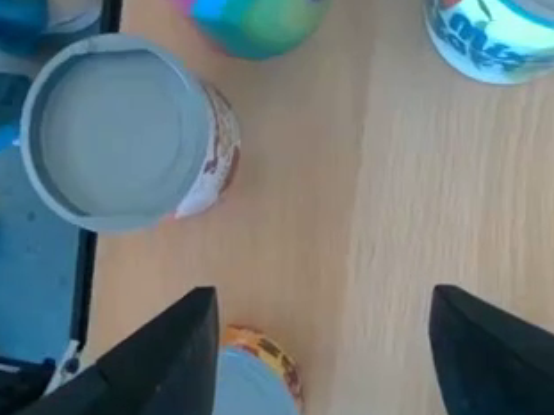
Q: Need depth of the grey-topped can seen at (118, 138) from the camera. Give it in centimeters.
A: 19.1 cm.
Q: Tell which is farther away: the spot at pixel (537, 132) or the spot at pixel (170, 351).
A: The spot at pixel (537, 132).
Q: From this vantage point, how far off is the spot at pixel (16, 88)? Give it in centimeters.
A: 113.7 cm.
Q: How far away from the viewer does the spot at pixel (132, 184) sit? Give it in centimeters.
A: 19.0 cm.
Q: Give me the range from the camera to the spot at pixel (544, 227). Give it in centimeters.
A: 22.4 cm.
